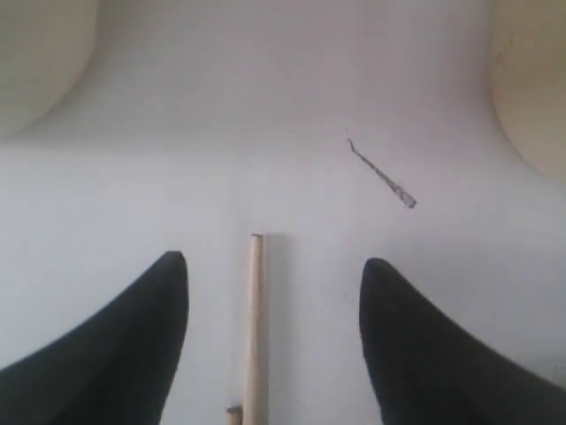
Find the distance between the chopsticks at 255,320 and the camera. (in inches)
7in

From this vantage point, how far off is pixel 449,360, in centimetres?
7cm

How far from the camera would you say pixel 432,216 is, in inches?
7in

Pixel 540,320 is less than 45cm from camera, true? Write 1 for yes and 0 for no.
1

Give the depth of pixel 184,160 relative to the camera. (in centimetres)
18cm

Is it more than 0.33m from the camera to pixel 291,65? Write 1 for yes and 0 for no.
0

